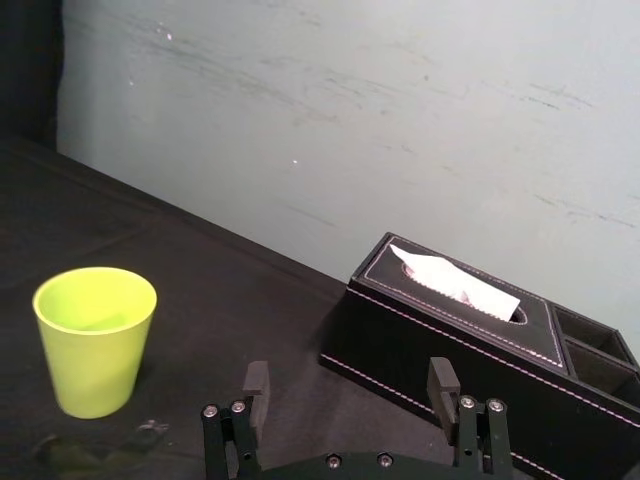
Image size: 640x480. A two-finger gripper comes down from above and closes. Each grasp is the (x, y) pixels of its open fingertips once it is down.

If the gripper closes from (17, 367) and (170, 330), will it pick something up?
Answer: Yes

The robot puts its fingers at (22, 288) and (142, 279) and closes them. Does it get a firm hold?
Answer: No

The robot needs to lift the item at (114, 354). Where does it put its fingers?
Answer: [[13, 339], [169, 328]]

